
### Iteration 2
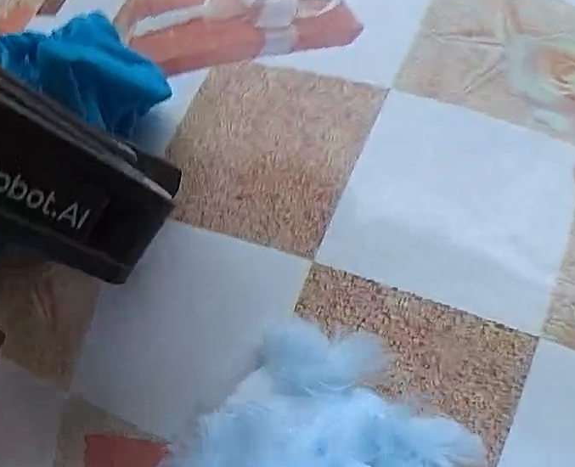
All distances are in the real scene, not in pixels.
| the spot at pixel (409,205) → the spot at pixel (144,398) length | 9.8 cm |
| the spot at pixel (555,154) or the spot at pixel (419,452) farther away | the spot at pixel (555,154) |
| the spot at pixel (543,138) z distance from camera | 14.7 cm |

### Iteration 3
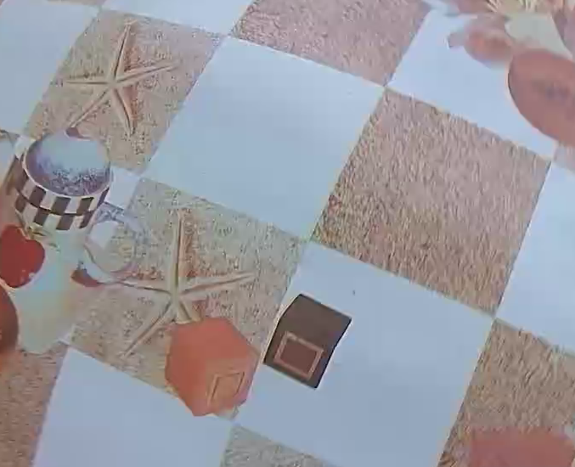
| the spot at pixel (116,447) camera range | 16.0 cm |
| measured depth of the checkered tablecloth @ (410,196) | 17.3 cm |
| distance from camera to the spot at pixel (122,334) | 17.1 cm |
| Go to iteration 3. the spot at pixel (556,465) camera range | 14.3 cm |
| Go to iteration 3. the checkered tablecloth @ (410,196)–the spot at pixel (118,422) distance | 12.4 cm |
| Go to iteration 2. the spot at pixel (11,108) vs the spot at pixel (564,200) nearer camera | the spot at pixel (11,108) |
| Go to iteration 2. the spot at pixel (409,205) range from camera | 15.0 cm |
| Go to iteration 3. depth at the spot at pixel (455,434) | 15.1 cm |
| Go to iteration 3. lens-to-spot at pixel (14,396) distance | 16.9 cm |
